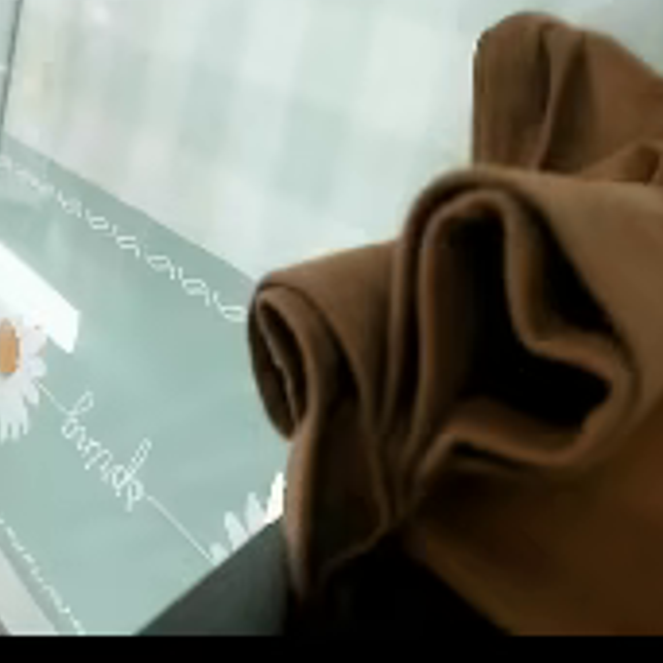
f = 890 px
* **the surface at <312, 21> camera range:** 0.349 meters
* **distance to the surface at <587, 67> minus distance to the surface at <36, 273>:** -0.296 meters
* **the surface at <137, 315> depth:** 0.457 meters
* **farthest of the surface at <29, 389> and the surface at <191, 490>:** the surface at <29, 389>
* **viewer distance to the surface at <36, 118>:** 0.542 meters
